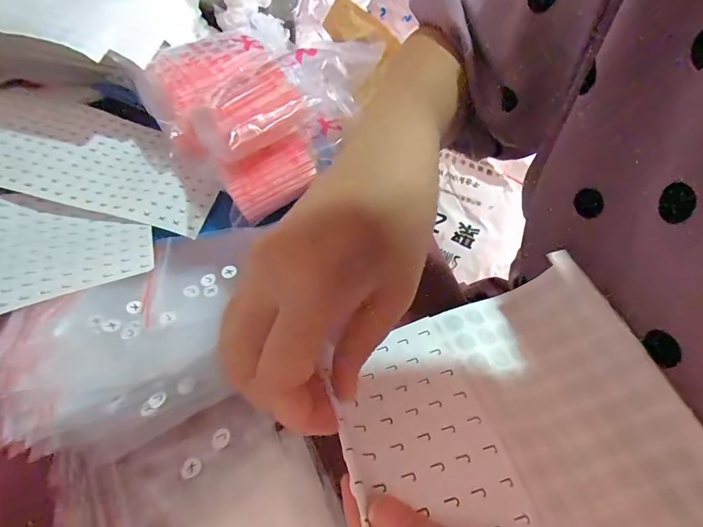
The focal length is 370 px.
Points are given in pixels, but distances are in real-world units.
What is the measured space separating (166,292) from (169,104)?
0.551 ft

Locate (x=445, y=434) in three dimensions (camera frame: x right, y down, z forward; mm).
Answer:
(39, 71, 152)

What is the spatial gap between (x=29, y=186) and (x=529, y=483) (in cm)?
38.3

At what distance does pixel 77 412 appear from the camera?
19.9 cm

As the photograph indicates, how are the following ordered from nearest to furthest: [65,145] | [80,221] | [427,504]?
[427,504], [80,221], [65,145]

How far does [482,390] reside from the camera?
0.545ft

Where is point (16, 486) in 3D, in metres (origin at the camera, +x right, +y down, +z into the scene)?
(-0.160, 0.107, 0.177)

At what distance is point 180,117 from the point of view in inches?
11.97

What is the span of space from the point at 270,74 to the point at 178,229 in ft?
0.47

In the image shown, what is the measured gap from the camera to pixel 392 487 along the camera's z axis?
139mm

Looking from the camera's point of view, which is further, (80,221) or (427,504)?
(80,221)

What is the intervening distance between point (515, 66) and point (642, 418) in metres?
0.19

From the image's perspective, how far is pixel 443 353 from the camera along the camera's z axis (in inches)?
7.16

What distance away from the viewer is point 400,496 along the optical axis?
0.14 m

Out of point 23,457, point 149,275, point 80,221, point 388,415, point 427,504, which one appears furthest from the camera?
point 80,221

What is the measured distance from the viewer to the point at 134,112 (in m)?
0.35

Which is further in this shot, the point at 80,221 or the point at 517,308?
the point at 80,221

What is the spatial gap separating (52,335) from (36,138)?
215 millimetres

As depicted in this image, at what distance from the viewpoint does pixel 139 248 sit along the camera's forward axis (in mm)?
268

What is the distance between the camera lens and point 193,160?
31.3cm

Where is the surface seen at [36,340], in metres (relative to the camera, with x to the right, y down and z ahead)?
(-0.180, 0.044, 0.211)

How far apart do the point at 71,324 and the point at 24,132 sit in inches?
8.63
